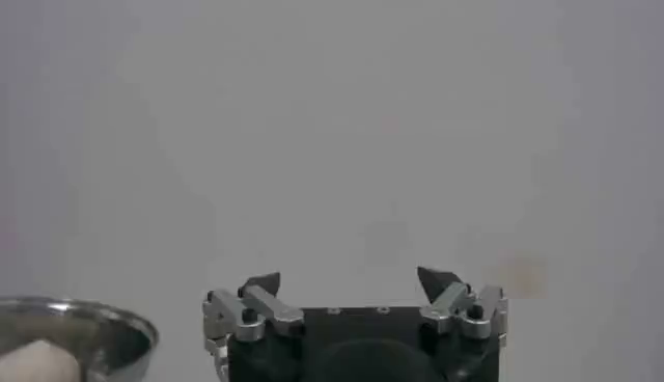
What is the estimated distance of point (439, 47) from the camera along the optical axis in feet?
1.943

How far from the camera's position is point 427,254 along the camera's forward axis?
545mm

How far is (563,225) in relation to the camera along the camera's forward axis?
1.705 feet

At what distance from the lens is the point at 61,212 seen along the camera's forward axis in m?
0.673

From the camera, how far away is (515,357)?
19.86 inches

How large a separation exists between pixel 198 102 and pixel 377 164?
0.367 meters

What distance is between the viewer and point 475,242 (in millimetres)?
537

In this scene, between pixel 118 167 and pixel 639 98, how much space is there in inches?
36.32

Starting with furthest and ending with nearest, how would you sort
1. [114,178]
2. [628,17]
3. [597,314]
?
[114,178], [628,17], [597,314]

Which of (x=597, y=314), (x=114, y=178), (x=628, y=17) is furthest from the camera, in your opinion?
(x=114, y=178)

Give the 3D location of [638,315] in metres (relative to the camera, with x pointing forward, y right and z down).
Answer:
(0.488, 0.443, 0.173)

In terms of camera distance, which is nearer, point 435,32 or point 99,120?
point 435,32

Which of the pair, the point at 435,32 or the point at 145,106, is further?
the point at 145,106

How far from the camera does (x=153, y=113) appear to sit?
66.5 cm

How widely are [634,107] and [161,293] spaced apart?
2.798ft

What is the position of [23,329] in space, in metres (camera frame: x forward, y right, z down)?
(0.376, -0.349, 0.150)

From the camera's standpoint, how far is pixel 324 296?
561 millimetres

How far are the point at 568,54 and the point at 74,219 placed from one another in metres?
0.954

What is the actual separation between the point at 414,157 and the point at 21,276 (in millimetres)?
802

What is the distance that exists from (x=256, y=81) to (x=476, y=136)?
1.340 feet

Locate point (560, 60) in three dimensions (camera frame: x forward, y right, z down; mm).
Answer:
(556, 376, -224)

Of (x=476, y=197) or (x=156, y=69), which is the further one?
(x=156, y=69)

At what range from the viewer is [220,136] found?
634 millimetres
